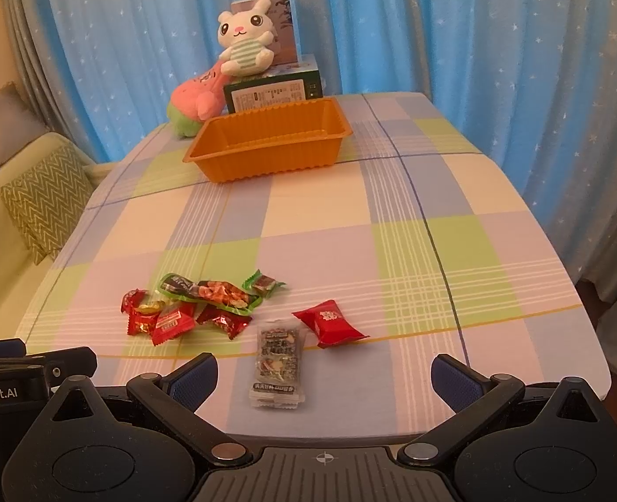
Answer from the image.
- How far away from the viewer does the spot at pixel (x=600, y=287) sit?
- about 1014 millimeters
- Say the depth of the spot at pixel (x=129, y=112).
- about 1202 millimeters
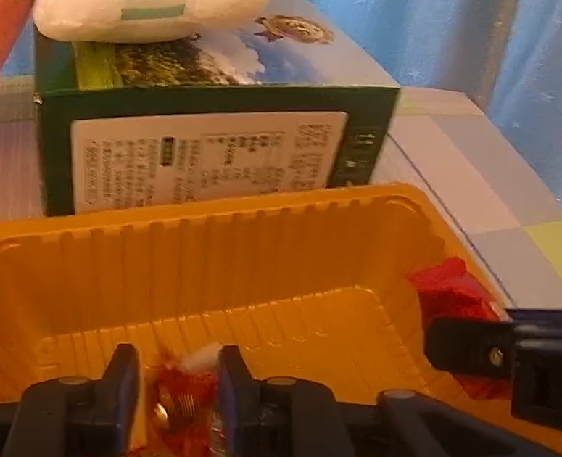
- How far away from the viewer does the spot at pixel (x=239, y=217) sit?
- about 293 millimeters
- Say the depth of the spot at pixel (x=245, y=40).
- about 306 millimeters
